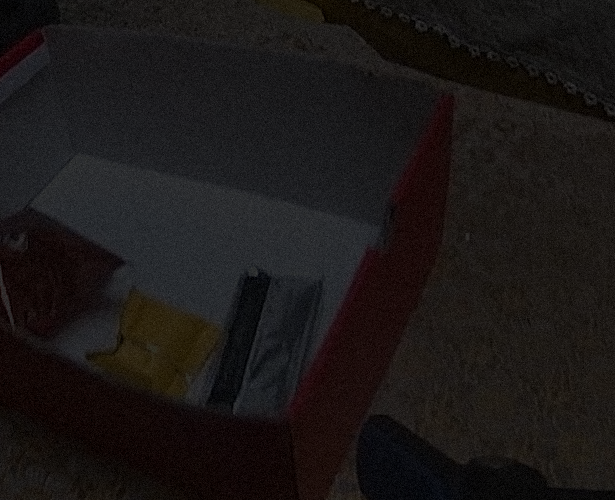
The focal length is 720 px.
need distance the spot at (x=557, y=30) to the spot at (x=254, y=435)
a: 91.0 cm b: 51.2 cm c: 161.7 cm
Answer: a
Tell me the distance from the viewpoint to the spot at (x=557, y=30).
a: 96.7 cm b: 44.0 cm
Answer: a
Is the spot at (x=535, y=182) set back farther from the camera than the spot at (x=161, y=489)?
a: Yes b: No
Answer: a
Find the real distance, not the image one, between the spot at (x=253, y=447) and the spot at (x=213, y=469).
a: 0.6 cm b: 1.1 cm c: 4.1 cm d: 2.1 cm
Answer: c
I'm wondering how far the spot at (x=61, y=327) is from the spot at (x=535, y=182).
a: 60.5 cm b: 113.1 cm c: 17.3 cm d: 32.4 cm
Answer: d
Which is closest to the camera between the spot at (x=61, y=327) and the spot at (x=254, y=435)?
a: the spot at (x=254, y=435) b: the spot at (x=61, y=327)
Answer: a
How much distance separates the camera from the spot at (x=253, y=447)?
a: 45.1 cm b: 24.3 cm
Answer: b
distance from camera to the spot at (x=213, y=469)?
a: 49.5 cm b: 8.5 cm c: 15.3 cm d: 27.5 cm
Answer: d
